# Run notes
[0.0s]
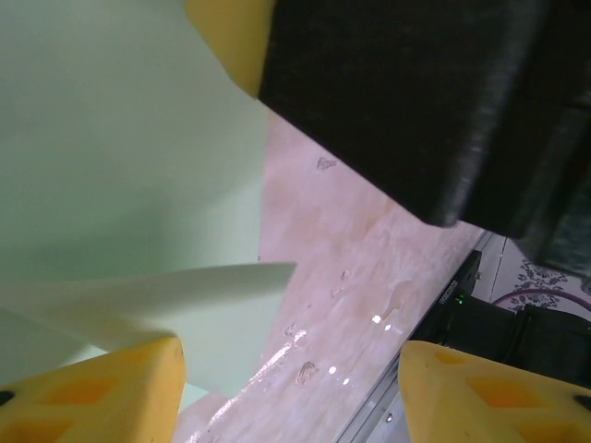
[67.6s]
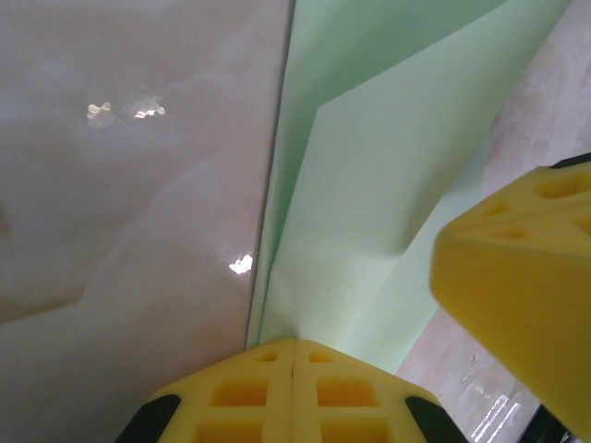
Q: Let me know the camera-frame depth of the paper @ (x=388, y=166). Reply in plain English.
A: 0.100 meters, roughly.
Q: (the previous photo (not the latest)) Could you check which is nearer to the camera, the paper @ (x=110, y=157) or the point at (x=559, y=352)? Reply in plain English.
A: The paper @ (x=110, y=157), it seems.
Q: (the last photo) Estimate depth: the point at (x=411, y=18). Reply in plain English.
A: Around 0.092 meters.
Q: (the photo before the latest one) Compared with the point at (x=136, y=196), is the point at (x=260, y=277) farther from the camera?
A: yes
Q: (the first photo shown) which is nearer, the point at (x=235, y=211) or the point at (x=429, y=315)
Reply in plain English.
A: The point at (x=235, y=211) sits closer.
